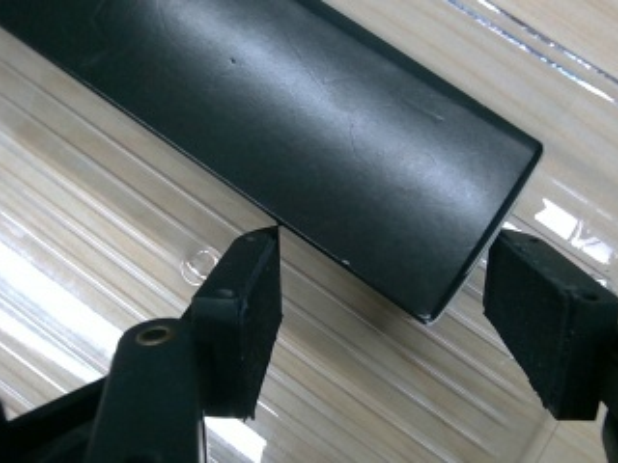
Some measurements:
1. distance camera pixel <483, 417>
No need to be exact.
Approximately 5 inches.
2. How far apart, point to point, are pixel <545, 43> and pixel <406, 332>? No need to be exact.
Approximately 5 inches.
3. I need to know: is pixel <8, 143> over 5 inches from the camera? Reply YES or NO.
YES.
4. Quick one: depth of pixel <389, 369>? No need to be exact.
Approximately 6 inches.
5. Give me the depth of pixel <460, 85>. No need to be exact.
Approximately 6 inches.
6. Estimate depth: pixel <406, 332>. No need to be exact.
Approximately 6 inches.
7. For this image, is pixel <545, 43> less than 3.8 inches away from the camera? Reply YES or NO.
NO.
